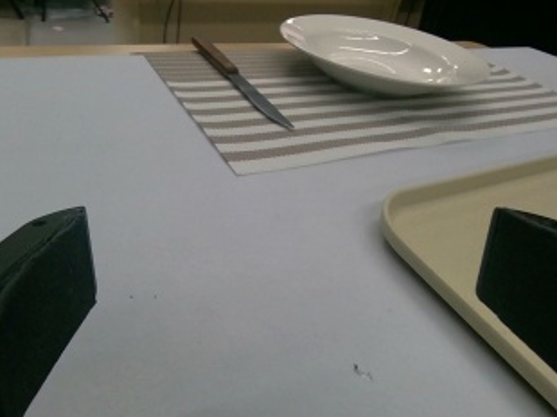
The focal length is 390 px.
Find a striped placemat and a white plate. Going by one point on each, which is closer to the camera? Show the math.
Striped placemat: at (351, 123), depth ≈ 32.4 cm
White plate: at (390, 60), depth ≈ 44.5 cm
Depths: 32.4 < 44.5
Closer: striped placemat
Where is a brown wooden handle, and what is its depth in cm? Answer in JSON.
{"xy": [214, 56], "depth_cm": 39.2}
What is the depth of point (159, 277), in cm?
17.5
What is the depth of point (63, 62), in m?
0.354
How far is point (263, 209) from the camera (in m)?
0.220
